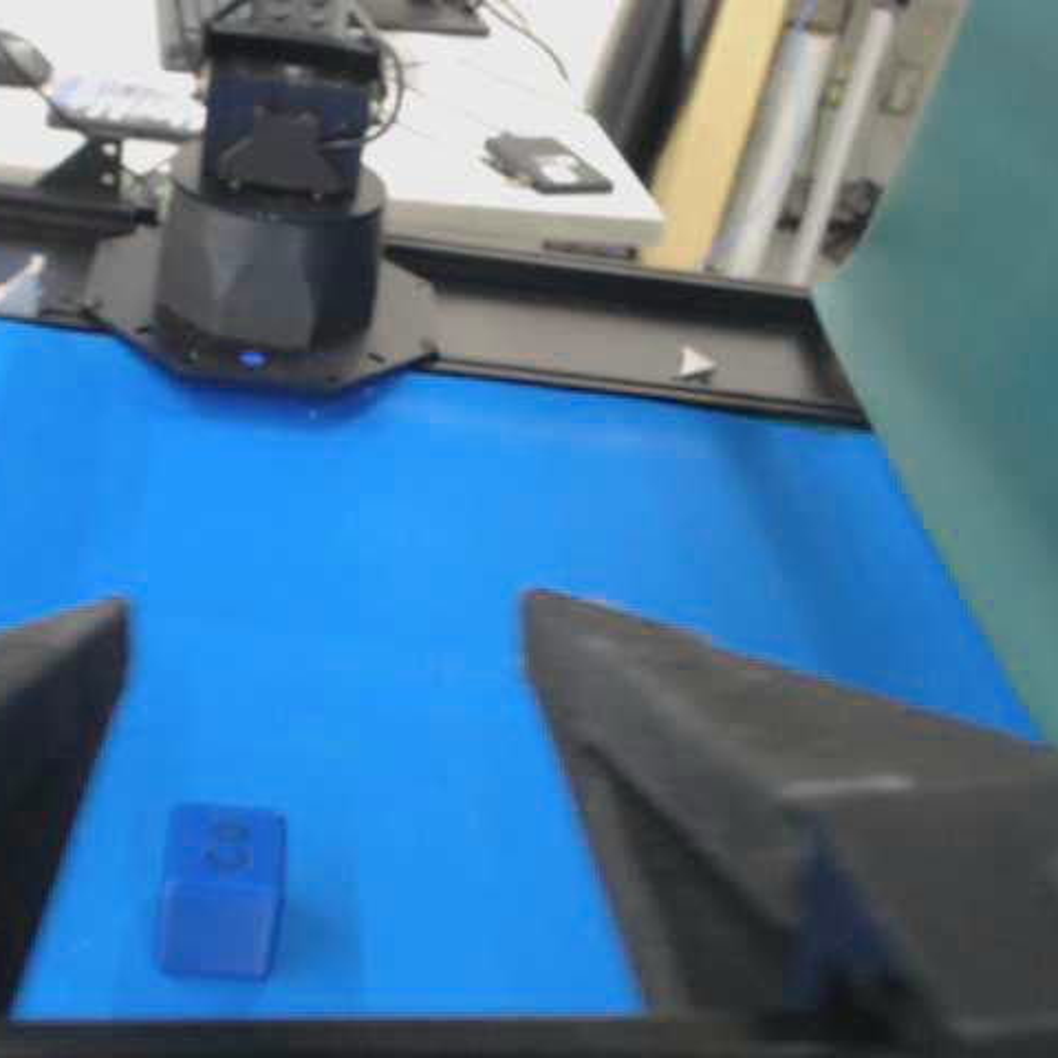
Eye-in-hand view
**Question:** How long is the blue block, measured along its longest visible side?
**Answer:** 5.1 centimetres

